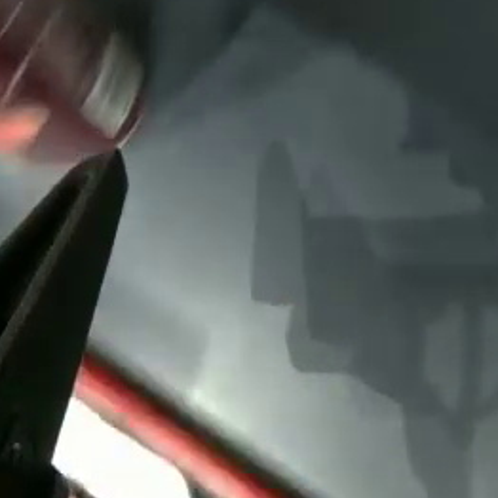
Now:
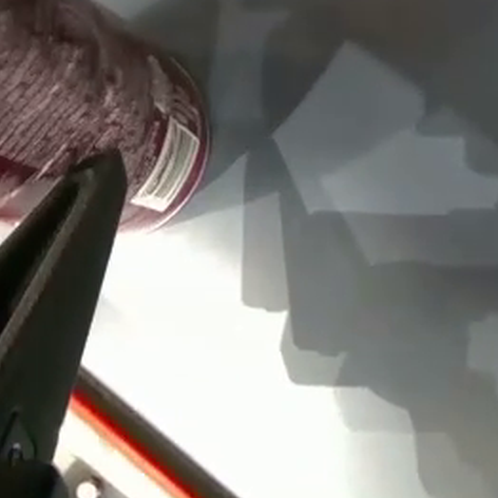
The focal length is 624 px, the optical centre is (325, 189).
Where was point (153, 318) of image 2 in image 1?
hidden
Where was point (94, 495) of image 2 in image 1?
hidden
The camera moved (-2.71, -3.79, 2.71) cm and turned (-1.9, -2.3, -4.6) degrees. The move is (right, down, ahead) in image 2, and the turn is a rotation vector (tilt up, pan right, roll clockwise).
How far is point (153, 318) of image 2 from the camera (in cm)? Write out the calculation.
In image 1: hidden, so can't triangulate
Estimated depth ≈ 20.9 cm
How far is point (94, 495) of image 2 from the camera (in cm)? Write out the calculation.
In image 1: hidden, so can't triangulate
Estimated depth ≈ 20.9 cm
